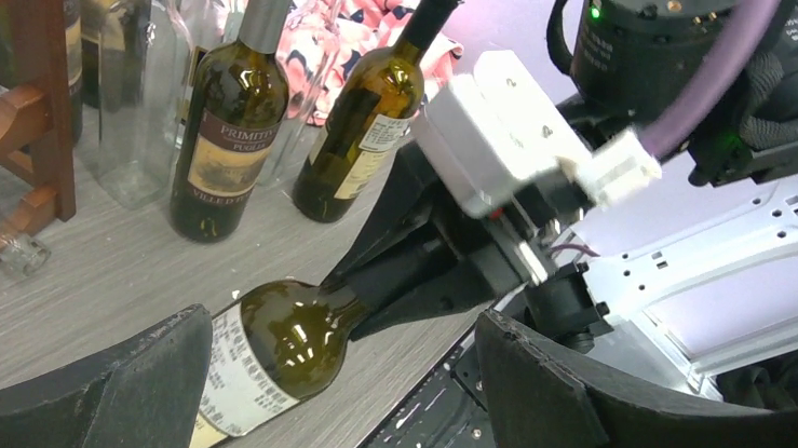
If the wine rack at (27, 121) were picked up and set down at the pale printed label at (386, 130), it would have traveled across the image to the right.
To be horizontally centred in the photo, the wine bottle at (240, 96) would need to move right.
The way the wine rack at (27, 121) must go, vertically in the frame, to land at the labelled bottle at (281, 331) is down.
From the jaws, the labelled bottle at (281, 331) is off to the left as seen in the photo.
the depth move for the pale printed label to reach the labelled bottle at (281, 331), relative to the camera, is closer
